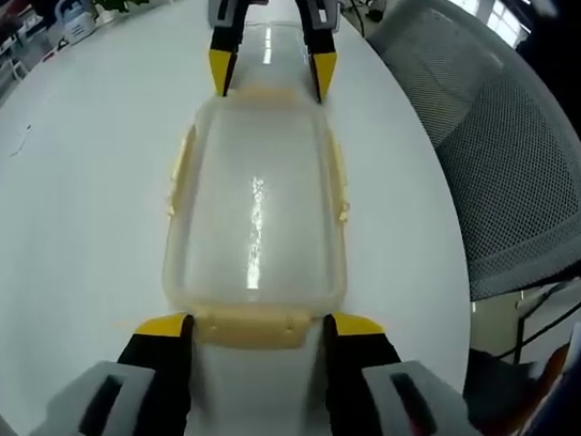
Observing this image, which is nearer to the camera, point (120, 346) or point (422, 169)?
point (120, 346)

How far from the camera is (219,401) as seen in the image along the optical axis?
9.7 cm

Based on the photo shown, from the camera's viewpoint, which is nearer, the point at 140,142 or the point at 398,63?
the point at 140,142

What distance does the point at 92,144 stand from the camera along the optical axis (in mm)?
156

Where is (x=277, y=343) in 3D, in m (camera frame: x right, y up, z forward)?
(-0.006, -0.069, 0.111)

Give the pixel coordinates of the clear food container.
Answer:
(256, 214)

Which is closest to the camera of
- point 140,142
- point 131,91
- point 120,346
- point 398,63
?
point 120,346

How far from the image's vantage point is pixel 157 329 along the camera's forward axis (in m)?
0.078

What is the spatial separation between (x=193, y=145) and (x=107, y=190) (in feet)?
0.273

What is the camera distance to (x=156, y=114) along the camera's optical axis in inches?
6.88

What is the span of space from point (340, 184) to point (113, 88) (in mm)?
307

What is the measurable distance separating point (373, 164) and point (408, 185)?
3.5cm

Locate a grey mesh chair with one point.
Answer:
(499, 155)

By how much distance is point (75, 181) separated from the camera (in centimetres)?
13.9

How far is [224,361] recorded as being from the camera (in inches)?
4.27

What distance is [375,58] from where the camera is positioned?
26.4 cm

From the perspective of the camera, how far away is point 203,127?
6.69 inches

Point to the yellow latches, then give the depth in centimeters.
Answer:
[181, 166], 14.7 centimeters

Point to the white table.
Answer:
(60,198)

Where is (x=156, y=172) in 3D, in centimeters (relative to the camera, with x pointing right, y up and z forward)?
(-10.3, 3.5, 15.0)

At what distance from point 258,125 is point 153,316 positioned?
0.538 feet
